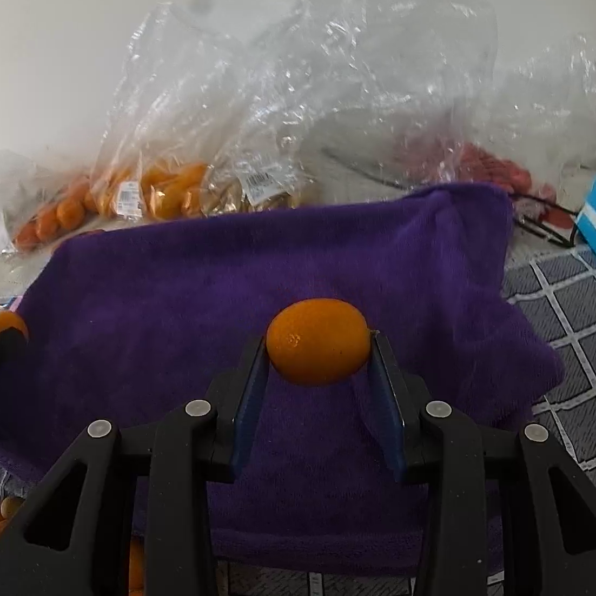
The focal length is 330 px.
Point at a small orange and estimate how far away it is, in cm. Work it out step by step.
Pixel: (319, 340)
Opposite edges: (269, 357), (366, 325)
Apparent span = sqrt((366 - 269)^2 + (357 - 325)^2) = 102 px
True span ≈ 3.4 cm
Depth = focal length * true span / apparent span = 330 * 3.4 / 102 = 11.0 cm
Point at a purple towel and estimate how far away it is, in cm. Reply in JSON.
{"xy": [133, 318], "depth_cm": 21.2}
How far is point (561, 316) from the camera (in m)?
0.17
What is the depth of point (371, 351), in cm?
10.8
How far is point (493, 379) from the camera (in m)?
0.12
